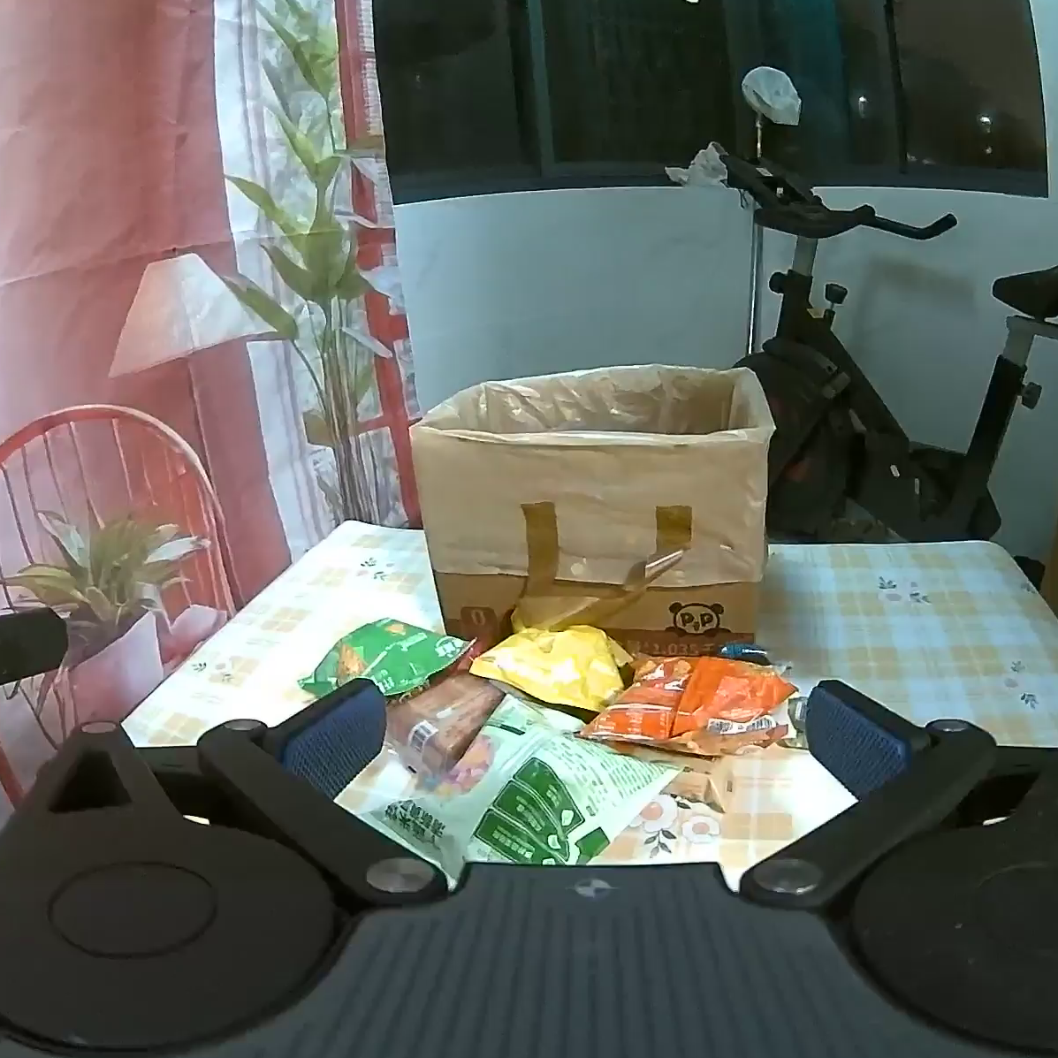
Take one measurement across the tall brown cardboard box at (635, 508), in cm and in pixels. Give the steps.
True size ≈ 29.2 cm
Edges: (420, 502), (764, 513)
Size in the image = √((764 - 420)² + (513 - 502)²) = 344 px
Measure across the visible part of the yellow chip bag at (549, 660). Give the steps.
True size ≈ 10.1 cm
Edges: (491, 649), (619, 674)
Size in the image = √((619 - 491)² + (674 - 649)²) = 130 px
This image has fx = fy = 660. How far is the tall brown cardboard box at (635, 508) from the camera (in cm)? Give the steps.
Distance from the camera = focal length · true size / size in the image = 660 · 29.2 / 344 = 56.0 cm
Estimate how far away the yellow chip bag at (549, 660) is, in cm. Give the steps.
Distance from the camera = focal length · true size / size in the image = 660 · 10.1 / 130 = 51.3 cm
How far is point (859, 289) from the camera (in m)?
1.61
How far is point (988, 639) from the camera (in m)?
0.56
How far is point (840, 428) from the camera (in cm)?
150.3
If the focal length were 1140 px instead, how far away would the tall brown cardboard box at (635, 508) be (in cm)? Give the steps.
Distance from the camera = focal length · true size / size in the image = 1140 · 29.2 / 344 = 96.8 cm
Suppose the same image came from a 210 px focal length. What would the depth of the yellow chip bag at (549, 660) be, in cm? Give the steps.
Distance from the camera = focal length · true size / size in the image = 210 · 10.1 / 130 = 16.3 cm
